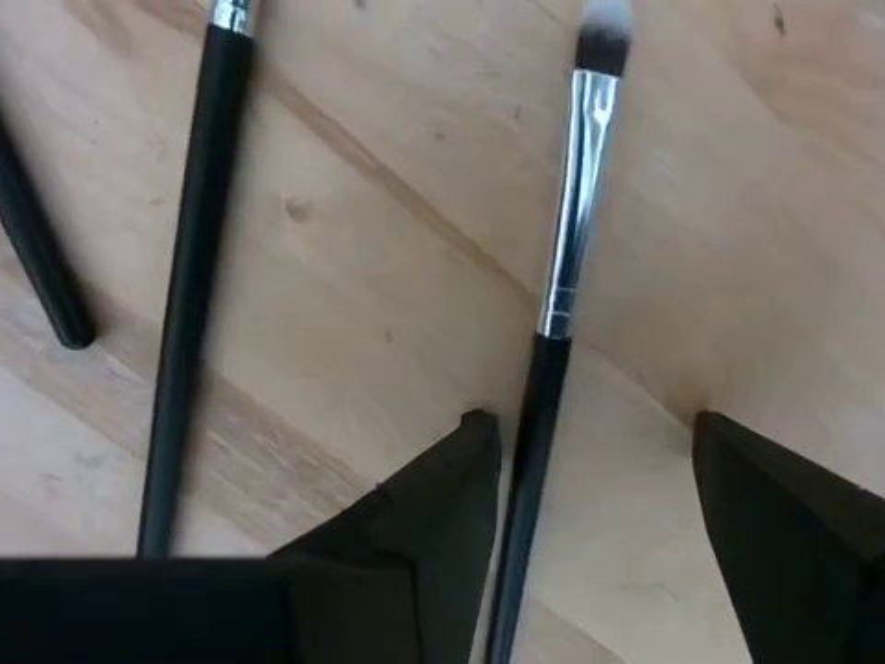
I need to move sideways to line up with the slim black-handled makeup brush seen at (537,423), and the move is 0.01 metres left.
Measured from the fingertips, the silver ferrule seen at (594,85) is 0.06 metres away.
